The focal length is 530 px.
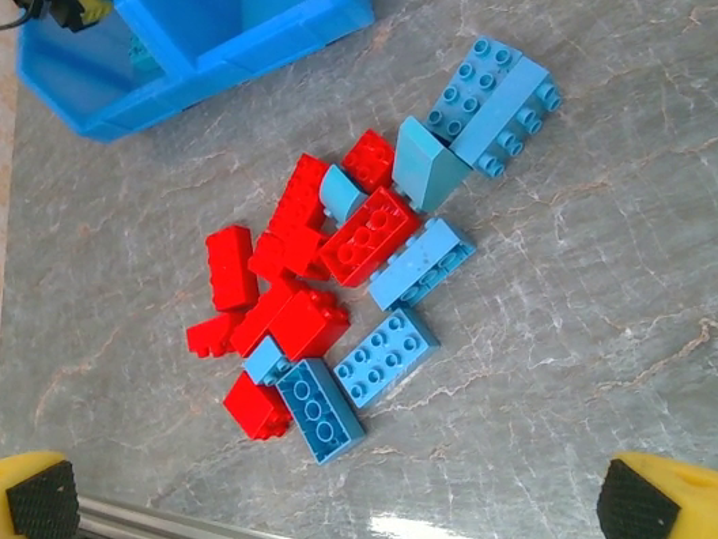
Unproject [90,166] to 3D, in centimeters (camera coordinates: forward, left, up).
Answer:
(56.6, 29.3, 11.2)

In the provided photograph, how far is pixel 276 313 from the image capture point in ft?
1.202

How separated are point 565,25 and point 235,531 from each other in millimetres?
418

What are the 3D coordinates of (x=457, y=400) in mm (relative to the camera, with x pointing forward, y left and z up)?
(326, -60, -80)

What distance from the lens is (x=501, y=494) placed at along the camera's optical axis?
0.306m

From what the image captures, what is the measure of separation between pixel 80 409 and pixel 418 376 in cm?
37.6

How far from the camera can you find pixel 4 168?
73.2 centimetres

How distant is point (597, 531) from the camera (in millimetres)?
279

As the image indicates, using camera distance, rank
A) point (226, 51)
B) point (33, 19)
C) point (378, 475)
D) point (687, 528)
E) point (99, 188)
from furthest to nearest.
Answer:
1. point (99, 188)
2. point (33, 19)
3. point (226, 51)
4. point (378, 475)
5. point (687, 528)

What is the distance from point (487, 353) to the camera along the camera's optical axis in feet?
1.050

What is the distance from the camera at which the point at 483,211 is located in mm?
332

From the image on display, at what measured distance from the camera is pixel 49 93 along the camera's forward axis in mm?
452

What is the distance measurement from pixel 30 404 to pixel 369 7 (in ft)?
1.788

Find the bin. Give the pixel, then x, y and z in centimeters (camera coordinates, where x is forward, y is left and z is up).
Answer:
(166, 110), at (45.6, 16.8, 13.8)

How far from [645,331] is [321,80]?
28.4 cm

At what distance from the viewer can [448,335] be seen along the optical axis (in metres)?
0.334

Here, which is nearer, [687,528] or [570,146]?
[687,528]

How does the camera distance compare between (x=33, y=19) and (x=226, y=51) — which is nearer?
(x=226, y=51)
